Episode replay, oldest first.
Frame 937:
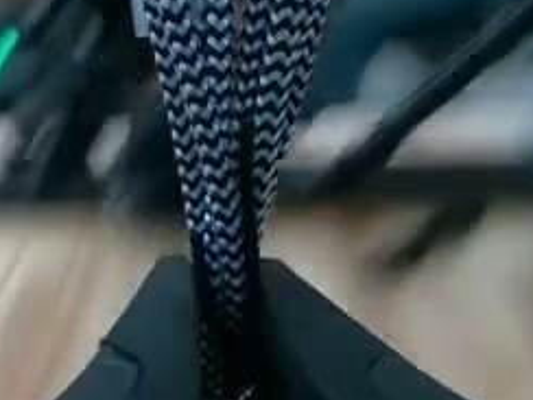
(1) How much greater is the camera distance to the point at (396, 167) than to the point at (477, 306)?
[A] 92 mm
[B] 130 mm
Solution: [B]
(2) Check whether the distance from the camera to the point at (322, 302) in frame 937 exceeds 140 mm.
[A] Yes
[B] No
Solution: [B]
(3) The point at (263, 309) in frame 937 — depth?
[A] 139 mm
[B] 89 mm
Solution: [B]
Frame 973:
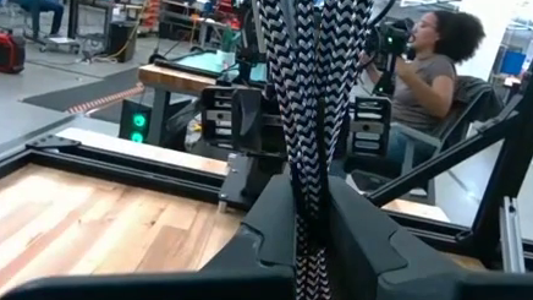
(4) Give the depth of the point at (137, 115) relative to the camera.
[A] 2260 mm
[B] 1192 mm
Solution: [A]
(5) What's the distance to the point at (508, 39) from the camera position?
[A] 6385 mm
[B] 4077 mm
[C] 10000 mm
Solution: [B]
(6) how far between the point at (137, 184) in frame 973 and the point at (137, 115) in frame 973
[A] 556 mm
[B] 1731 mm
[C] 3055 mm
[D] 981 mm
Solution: [B]
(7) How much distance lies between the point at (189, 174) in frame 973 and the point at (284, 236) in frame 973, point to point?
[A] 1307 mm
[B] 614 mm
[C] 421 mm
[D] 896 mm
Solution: [B]
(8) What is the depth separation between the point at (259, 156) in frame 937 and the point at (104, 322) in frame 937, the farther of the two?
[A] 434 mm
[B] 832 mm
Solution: [A]
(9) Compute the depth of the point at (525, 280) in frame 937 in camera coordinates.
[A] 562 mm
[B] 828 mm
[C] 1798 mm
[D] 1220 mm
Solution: [A]
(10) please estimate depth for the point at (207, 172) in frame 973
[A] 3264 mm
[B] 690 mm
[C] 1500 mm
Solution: [B]
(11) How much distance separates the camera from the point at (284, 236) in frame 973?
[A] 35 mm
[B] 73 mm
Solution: [B]
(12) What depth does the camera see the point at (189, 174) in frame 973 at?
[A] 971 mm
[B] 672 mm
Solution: [B]
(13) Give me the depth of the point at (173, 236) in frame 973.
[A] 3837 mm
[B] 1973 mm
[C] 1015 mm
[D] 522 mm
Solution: [D]
